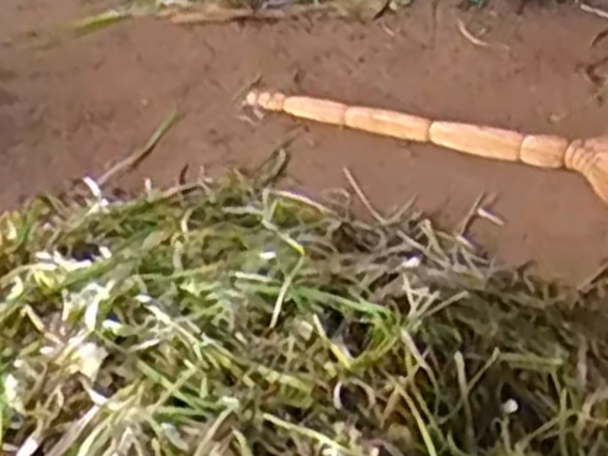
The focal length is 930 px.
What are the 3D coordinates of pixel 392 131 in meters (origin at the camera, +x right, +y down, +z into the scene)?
(0.154, -0.167, 1.592)

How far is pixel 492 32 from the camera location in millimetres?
1903

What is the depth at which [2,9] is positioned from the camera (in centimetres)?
231.3

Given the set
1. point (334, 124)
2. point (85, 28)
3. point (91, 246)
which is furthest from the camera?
point (85, 28)

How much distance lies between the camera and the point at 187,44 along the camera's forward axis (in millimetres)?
2022

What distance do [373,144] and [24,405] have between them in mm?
809

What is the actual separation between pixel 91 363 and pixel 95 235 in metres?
0.352

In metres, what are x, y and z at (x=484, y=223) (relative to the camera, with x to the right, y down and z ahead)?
(0.272, -0.007, 1.382)

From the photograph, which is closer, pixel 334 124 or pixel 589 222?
pixel 589 222

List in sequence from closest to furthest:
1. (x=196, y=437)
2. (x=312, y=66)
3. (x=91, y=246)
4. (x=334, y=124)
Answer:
(x=196, y=437) < (x=91, y=246) < (x=334, y=124) < (x=312, y=66)

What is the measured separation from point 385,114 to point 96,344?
78.6cm

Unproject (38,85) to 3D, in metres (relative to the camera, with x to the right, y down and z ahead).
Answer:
(-0.538, -0.292, 1.933)

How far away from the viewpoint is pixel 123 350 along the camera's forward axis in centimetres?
99.1

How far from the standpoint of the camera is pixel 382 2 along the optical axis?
6.667ft

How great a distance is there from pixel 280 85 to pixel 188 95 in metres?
0.181

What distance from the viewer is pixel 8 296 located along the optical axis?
3.685 ft

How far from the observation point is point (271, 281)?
1.047 meters

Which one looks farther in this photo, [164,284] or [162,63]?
[162,63]

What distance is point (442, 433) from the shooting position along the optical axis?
904 mm

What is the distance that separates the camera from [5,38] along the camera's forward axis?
7.106 ft

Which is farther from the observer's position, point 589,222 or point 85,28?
point 85,28

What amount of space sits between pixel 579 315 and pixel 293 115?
72.2 cm

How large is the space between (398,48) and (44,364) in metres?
1.111
